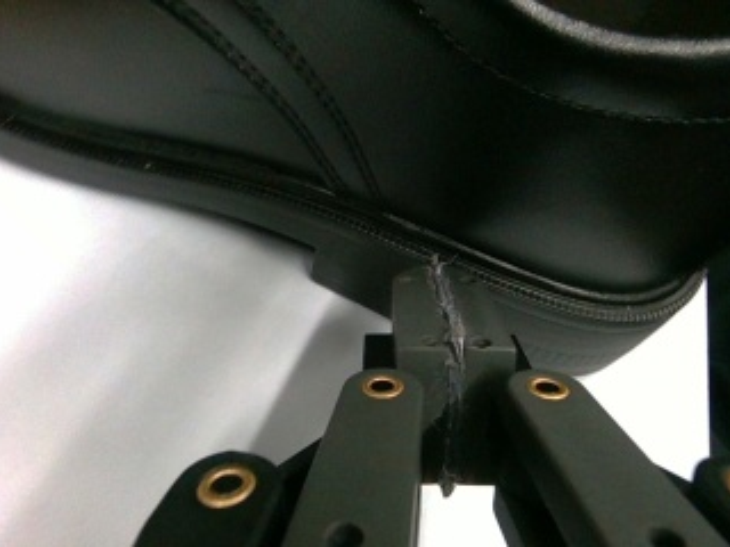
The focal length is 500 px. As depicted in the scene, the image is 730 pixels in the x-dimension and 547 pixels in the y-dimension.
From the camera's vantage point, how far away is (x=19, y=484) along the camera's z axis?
0.405 feet

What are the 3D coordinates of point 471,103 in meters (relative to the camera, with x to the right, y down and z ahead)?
(0.022, -0.035, 0.101)

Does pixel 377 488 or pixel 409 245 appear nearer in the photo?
pixel 377 488

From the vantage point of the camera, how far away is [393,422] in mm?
65

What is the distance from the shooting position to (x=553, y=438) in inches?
2.39

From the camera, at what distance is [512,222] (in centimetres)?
12.4

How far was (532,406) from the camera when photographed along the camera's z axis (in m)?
0.067

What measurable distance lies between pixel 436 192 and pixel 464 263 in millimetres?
20

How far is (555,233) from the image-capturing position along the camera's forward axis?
0.124m

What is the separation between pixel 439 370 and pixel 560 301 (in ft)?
0.241

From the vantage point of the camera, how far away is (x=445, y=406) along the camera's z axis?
0.080m

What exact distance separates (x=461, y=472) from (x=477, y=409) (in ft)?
0.039

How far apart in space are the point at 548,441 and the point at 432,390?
22 millimetres

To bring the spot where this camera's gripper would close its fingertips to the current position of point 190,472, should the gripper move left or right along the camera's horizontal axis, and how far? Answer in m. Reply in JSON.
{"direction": "left", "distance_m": 0.036}

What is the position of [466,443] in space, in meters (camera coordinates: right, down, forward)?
(0.017, 0.028, 0.081)

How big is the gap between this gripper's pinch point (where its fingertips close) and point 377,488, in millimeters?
62

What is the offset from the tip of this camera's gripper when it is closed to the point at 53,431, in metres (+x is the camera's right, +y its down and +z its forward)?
(-0.095, 0.033, 0.018)

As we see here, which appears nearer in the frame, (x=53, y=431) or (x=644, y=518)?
(x=644, y=518)

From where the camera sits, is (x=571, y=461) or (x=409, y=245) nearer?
(x=571, y=461)

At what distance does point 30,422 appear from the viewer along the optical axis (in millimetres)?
130

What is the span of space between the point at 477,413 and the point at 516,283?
0.205 feet

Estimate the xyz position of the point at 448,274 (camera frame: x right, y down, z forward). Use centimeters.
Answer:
(1.8, 0.0, 10.7)

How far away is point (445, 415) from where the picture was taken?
0.262 ft
